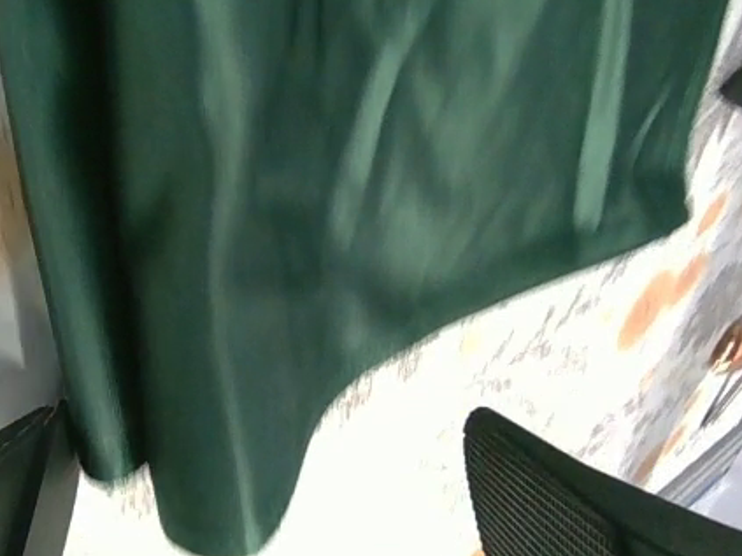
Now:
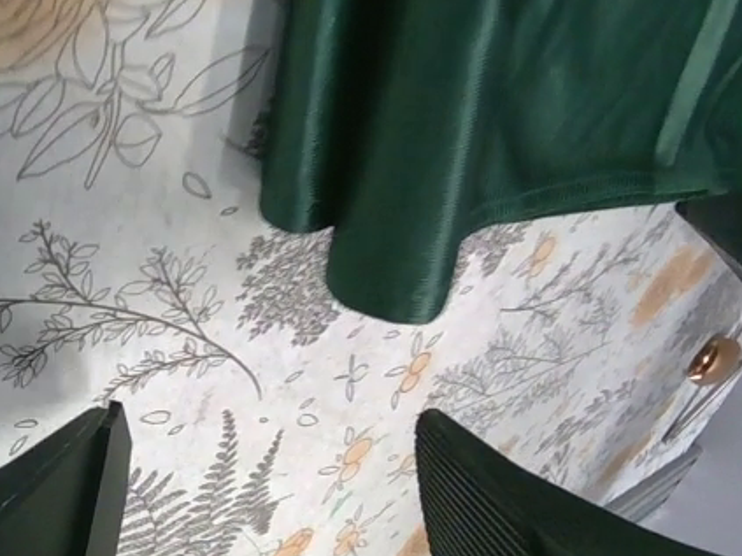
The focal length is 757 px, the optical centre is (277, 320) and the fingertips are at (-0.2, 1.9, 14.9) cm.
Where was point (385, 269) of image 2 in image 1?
[196, 520]
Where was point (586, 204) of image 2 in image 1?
[494, 301]
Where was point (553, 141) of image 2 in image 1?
[429, 266]
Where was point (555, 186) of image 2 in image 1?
[445, 303]
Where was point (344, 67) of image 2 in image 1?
[112, 337]
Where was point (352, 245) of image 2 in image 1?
[164, 498]
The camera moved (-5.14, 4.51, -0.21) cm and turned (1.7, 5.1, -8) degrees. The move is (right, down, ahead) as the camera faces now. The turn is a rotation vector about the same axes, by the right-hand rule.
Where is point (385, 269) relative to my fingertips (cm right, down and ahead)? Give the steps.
Same point in image 1: (196, 520)
Lens distortion: small
With the camera's turn undone = (196, 520) rotated by (-1.7, -5.1, 8) degrees = (97, 529)
Shift in x = 97 - 385 = -288 px
Pixels from centre = 97 - 277 = -180 px
Depth = (focal length * move right - pixels from centre * move ahead) / shift = (757 * (-5.14) - (-180) * (-0.21)) / (-288) = (-3890.98 - 37.8) / (-288) = -3928.78 / (-288) = 13.6 cm
Right of the camera = (x - centre x) * depth / focal length = (385 - 277) * 13.6 / 757 = 1.9 cm
Down from the camera = (y - centre y) * depth / focal length = (269 - 320) * 13.6 / 757 = -0.9 cm
Offset = (right, down, depth) - fingertips = (1.9, -0.9, 13.6) - (-0.2, 1.9, 14.9) = (2.1, -2.8, -1.3) cm
Between the fingers? no
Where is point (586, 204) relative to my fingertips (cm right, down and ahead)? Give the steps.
Same point in image 1: (494, 301)
Lens distortion: small
With the camera's turn undone = (494, 301) rotated by (-1.7, -5.1, 8) degrees = (422, 349)
Shift in x = 422 - 586 = -164 px
Pixels from centre = 422 - 277 = 145 px
Depth = (focal length * move right - pixels from centre * move ahead) / shift = (757 * (-5.14) - 145 * (-0.21)) / (-164) = (-3890.98 - (-30.45)) / (-164) = -3860.53 / (-164) = 23.5 cm
Right of the camera = (x - centre x) * depth / focal length = (586 - 277) * 23.5 / 757 = 9.6 cm
Down from the camera = (y - centre y) * depth / focal length = (204 - 320) * 23.5 / 757 = -3.6 cm
Offset = (right, down, depth) - fingertips = (9.6, -3.6, 23.5) - (-0.2, 1.9, 14.9) = (9.8, -5.5, 8.6) cm
Between the fingers? no
